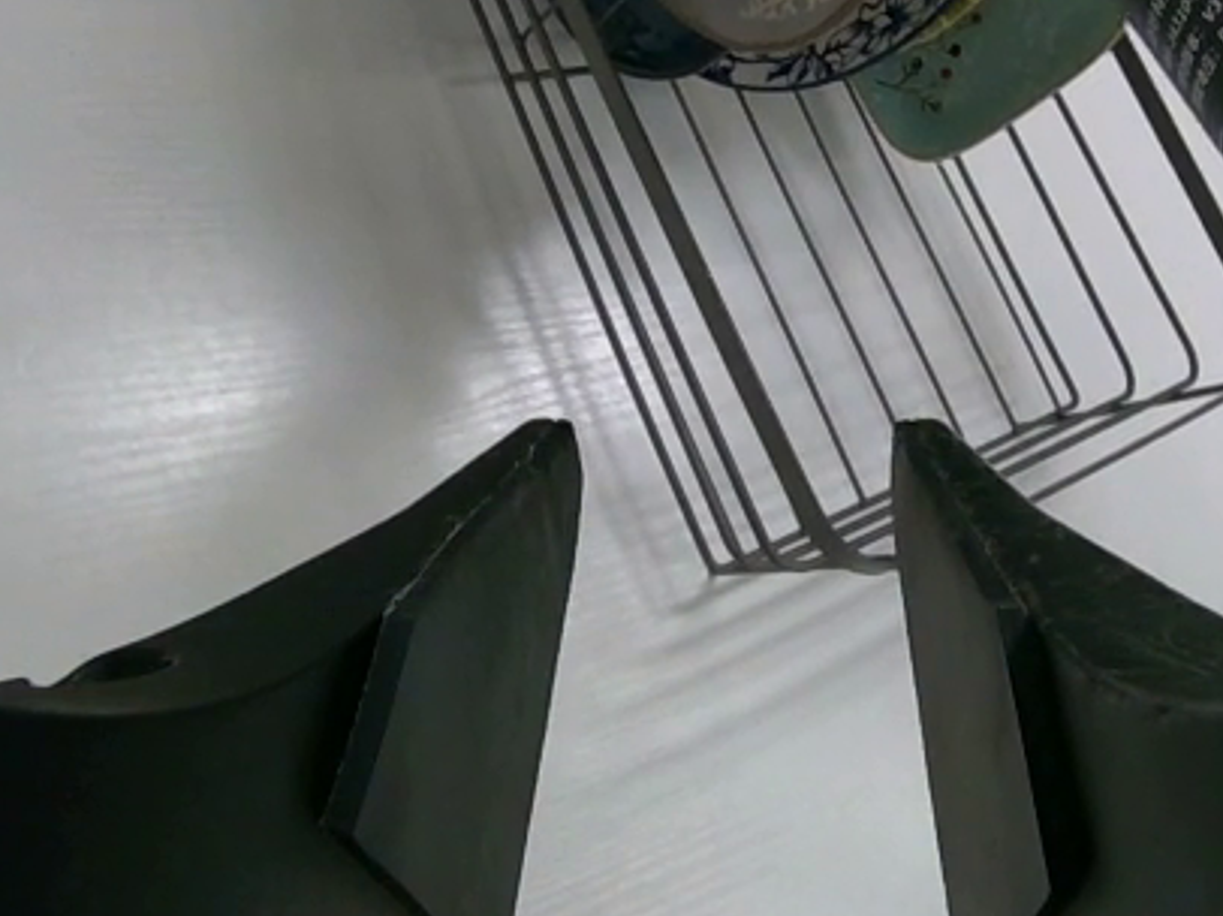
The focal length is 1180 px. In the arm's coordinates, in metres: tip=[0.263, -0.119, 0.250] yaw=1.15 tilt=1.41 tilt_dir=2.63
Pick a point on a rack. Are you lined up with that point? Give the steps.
Rack: at (805, 290)
Where the gripper would land, going straight down: (326, 719)
Offset right in the image ≈ 0.160 m
Offset up in the image ≈ 0.182 m
Image right, in the arm's axes = (cos(yaw), sin(yaw)) = (cos(1.15), sin(1.15)) = (0.408, 0.913)
Image up, in the arm's axes = (-sin(yaw), cos(yaw)) = (-0.913, 0.408)
Move = offset right × image right + offset up × image up = 0.160 × (0.408, 0.913) + 0.182 × (-0.913, 0.408) = (-0.101, 0.220) m
Goal = tip + move = (0.263, -0.119) + (-0.101, 0.220) = (0.162, 0.101) m
Distance to move = √((-0.101)² + 0.220²) = 0.242 m
Lined up (within 0.02 m)? 0.242 ≥ 0.02, so no
